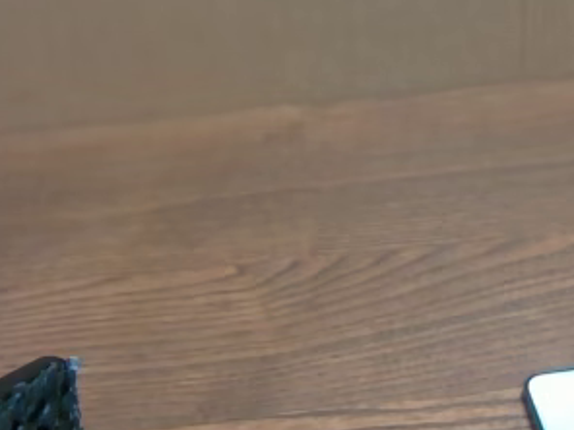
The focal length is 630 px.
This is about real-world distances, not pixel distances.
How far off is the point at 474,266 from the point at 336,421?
0.437ft

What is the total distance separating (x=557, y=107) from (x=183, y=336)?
0.374 metres

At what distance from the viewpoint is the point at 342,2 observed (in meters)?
0.571

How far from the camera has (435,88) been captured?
0.604 meters

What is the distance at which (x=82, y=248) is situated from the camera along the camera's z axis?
1.520ft

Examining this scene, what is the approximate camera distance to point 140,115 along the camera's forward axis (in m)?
0.647

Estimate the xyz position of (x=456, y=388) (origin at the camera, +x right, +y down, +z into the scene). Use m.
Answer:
(0.083, 0.084, 0.303)

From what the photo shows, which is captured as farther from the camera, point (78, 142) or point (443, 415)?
point (78, 142)

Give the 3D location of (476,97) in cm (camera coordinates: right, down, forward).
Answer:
(17.9, -11.1, 57.4)

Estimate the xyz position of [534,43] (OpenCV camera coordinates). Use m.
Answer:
(0.239, -0.166, 0.574)

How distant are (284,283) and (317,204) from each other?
88mm

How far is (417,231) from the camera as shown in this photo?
0.413 m

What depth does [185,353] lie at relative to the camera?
1.179 ft

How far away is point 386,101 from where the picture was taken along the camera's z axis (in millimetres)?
595

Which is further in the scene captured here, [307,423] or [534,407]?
[307,423]

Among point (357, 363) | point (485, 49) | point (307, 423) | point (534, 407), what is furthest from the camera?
point (485, 49)

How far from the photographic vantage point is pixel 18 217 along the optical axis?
1.692 feet

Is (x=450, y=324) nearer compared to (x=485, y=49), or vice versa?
(x=450, y=324)

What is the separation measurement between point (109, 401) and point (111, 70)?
37.6 centimetres

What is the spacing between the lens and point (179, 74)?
2.039ft

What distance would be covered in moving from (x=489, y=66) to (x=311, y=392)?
0.403 meters

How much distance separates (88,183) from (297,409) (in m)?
0.313

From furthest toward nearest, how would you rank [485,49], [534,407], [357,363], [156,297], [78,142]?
1. [78,142]
2. [485,49]
3. [156,297]
4. [357,363]
5. [534,407]
